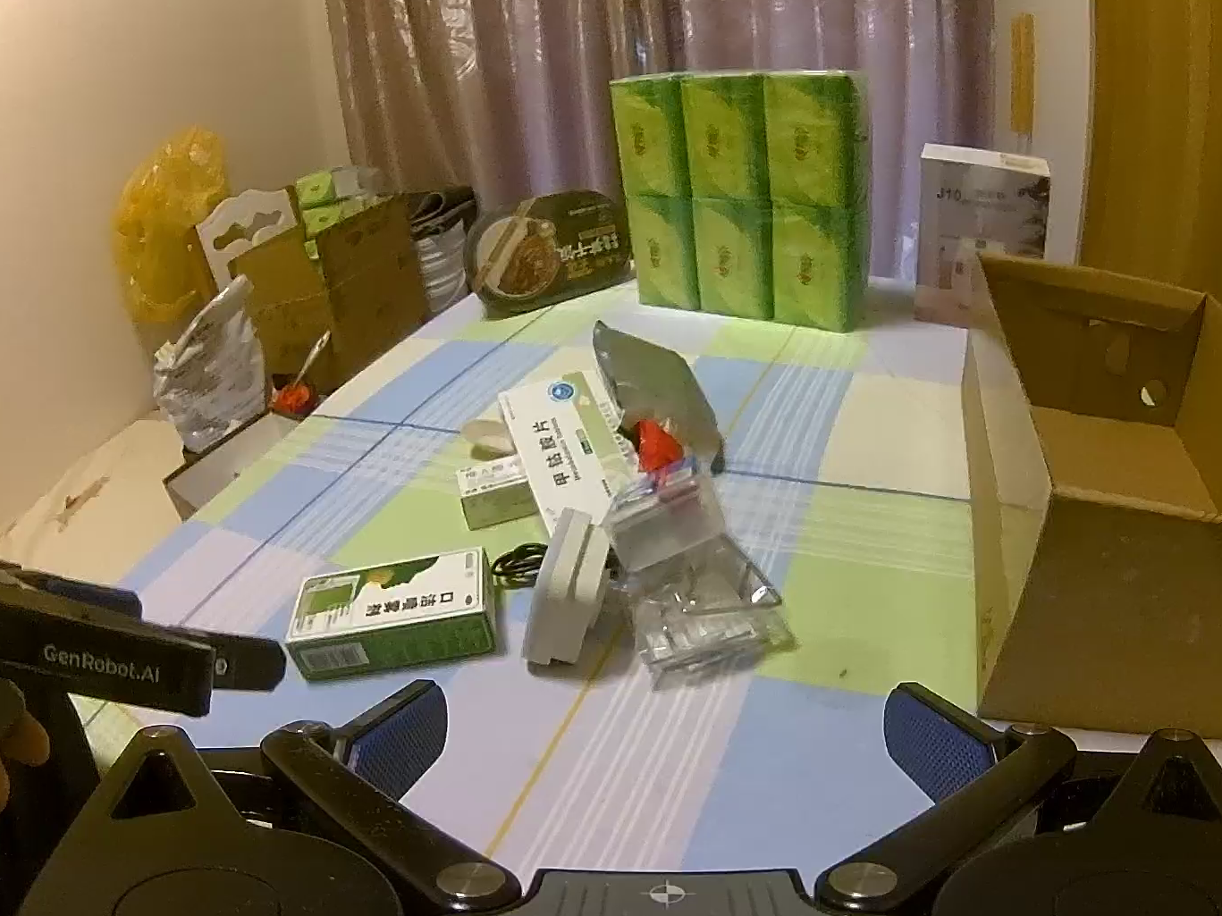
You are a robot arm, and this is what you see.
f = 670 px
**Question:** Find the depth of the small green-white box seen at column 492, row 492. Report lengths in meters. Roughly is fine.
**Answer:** 0.42 m

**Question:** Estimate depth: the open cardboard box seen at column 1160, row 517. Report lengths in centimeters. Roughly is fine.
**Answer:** 19 cm

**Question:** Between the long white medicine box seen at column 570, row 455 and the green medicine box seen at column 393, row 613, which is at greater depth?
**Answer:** The long white medicine box

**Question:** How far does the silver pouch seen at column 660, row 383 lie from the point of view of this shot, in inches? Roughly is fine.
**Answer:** 18 in

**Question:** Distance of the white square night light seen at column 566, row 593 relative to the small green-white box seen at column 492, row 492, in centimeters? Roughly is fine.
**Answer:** 15 cm

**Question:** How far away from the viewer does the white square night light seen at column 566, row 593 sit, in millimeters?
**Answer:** 297 mm

